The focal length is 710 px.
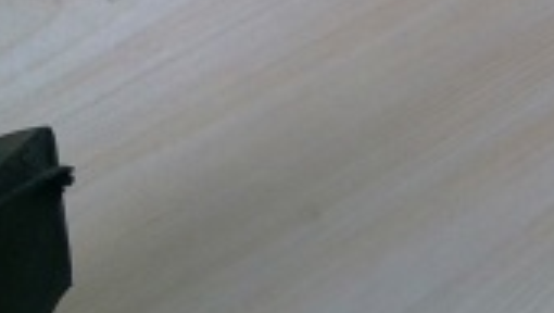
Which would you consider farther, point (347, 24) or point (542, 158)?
point (542, 158)

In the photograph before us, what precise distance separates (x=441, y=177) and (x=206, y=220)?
3.08 inches

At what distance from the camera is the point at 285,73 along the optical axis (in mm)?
213

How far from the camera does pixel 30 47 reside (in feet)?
0.626

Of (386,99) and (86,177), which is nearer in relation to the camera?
(86,177)

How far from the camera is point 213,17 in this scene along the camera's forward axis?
206mm

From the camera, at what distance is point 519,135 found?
0.784 feet

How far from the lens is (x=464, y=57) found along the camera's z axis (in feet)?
0.763

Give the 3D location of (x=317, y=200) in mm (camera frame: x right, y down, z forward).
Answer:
(13, 13, 216)

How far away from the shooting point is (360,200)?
0.220m

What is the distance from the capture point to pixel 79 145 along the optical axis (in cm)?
19.5

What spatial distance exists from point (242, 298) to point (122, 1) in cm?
9.1

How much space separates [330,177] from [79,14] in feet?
0.284

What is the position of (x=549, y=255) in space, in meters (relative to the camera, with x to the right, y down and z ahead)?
(0.094, 0.034, 0.242)

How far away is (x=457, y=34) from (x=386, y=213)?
6.5 centimetres

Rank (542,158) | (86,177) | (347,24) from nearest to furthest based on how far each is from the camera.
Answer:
1. (86,177)
2. (347,24)
3. (542,158)

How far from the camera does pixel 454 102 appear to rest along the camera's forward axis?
9.10 inches

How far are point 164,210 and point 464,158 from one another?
0.326 ft

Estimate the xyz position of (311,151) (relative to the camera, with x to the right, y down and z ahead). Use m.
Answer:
(0.011, -0.002, 0.215)

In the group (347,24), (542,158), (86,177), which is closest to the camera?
(86,177)

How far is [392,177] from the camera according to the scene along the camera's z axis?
22.4cm

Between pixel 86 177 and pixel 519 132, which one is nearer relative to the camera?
pixel 86 177

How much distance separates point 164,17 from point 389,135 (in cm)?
7.8
